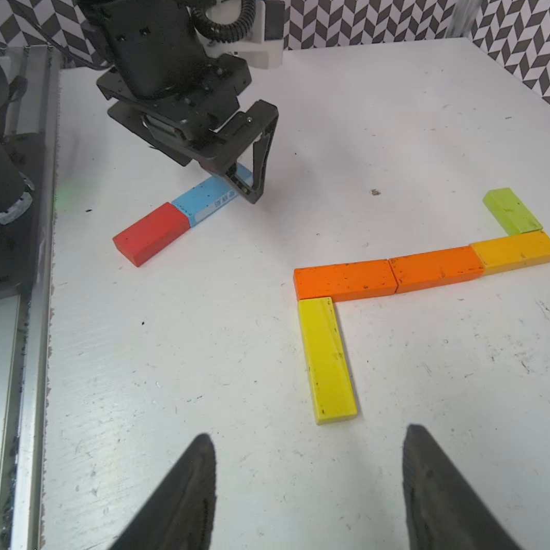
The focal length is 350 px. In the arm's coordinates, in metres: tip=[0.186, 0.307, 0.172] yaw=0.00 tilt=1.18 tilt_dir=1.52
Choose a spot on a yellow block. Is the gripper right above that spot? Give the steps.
Yellow block: pixel (333, 398)
Going straight down, the gripper lands at: (261, 518)
Error right in the picture ≈ 0.048 m
Error up in the picture ≈ 0.064 m
Picture right, in the arm's axes = (cos(yaw), sin(yaw)) = (cos(0.00), sin(0.00)) = (1.000, 0.000)
Picture up, in the arm's axes = (-sin(yaw), cos(yaw)) = (0.000, 1.000)
Move = error right · picture right + error up · picture up = 0.048 · (1.000, 0.000) + 0.064 · (0.000, 1.000) = (0.048, 0.064) m
Goal = tip + move = (0.186, 0.307) + (0.048, 0.064) = (0.234, 0.371) m
Length of the move = √(0.048² + 0.064²) = 0.080 m
Lined up (within 0.02 m)? 0.080 ≥ 0.02, so no
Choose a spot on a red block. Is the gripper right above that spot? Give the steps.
Red block: pixel (164, 225)
Going straight down, the gripper lands at: (261, 518)
Error right in the picture ≈ -0.099 m
Error up in the picture ≈ 0.204 m
Picture right, in the arm's axes = (cos(yaw), sin(yaw)) = (cos(0.00), sin(0.00)) = (1.000, 0.000)
Picture up, in the arm's axes = (-sin(yaw), cos(yaw)) = (0.000, 1.000)
Move = error right · picture right + error up · picture up = -0.099 · (1.000, 0.000) + 0.204 · (0.000, 1.000) = (-0.099, 0.204) m
Goal = tip + move = (0.186, 0.307) + (-0.099, 0.204) = (0.087, 0.511) m
Length of the move = √((-0.099)² + 0.204²) = 0.227 m
Lined up (within 0.02 m)? 0.227 ≥ 0.02, so no
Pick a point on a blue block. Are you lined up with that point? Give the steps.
Blue block: pixel (212, 193)
Going straight down, the gripper lands at: (261, 518)
Error right in the picture ≈ -0.060 m
Error up in the picture ≈ 0.250 m
Picture right, in the arm's axes = (cos(yaw), sin(yaw)) = (cos(0.00), sin(0.00)) = (1.000, 0.000)
Picture up, in the arm's axes = (-sin(yaw), cos(yaw)) = (0.000, 1.000)
Move = error right · picture right + error up · picture up = -0.060 · (1.000, 0.000) + 0.250 · (0.000, 1.000) = (-0.060, 0.250) m
Goal = tip + move = (0.186, 0.307) + (-0.060, 0.250) = (0.126, 0.557) m
Length of the move = √((-0.060)² + 0.250²) = 0.257 m
Lined up (within 0.02 m)? 0.257 ≥ 0.02, so no
